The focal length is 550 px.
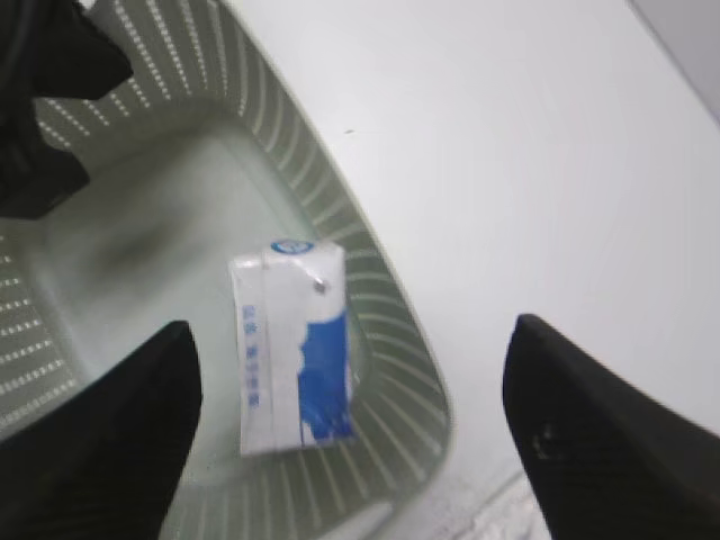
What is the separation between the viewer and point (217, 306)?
12.08 inches

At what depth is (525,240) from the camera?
32.8 cm

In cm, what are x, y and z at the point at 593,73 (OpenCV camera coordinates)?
(14.0, -10.6, 33.7)

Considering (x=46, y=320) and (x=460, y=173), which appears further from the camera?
(x=460, y=173)

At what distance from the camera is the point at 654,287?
336 mm

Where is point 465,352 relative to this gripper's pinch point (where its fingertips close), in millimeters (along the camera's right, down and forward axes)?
(61, 35, 201)

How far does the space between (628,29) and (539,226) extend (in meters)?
0.14

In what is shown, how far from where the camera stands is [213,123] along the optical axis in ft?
0.98

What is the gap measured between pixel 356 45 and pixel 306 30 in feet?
0.10

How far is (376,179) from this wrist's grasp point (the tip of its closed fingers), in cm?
21.1

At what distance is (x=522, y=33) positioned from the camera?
1.088 feet

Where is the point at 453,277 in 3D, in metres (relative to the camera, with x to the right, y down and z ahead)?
(0.054, 0.016, 0.322)

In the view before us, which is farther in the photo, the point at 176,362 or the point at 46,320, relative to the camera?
the point at 46,320

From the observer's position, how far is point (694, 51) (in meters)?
0.35

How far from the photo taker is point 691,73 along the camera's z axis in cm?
34.8

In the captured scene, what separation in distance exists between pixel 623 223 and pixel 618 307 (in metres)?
0.05

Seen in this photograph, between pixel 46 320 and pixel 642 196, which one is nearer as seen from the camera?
pixel 46 320

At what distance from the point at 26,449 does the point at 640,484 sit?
0.08m

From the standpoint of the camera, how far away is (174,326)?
114 mm

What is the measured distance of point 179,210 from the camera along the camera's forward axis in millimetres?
300

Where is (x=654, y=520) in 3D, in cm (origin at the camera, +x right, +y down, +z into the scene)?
(3.5, 3.3, 6.7)

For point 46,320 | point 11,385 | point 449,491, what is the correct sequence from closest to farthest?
1. point 11,385
2. point 46,320
3. point 449,491

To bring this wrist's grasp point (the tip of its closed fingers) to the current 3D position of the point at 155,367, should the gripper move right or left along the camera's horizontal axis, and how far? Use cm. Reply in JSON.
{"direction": "left", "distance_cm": 3.5}

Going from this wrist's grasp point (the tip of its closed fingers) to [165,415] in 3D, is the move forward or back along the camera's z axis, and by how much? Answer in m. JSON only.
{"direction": "back", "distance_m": 0.021}

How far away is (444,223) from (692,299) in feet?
0.52

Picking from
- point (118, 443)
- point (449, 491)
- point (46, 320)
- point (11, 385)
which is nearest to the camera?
point (118, 443)

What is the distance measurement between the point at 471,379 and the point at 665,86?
8.51 inches
